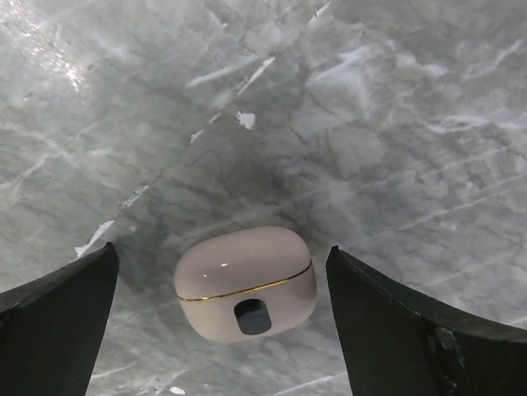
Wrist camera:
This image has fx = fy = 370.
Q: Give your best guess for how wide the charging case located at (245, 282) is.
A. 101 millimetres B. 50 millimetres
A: B. 50 millimetres
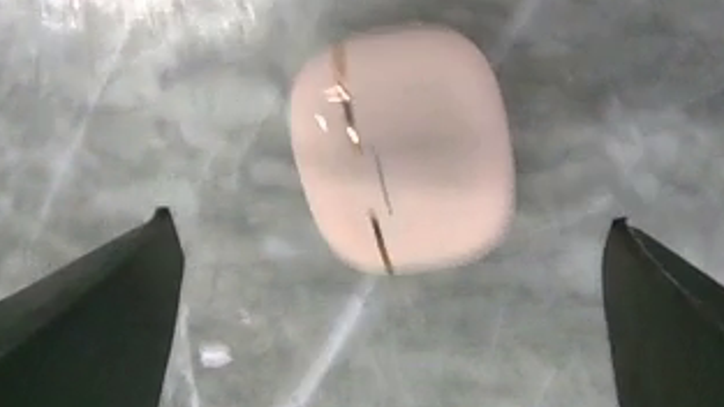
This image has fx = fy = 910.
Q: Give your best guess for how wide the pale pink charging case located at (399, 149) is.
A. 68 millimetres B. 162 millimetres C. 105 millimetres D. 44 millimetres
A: D. 44 millimetres
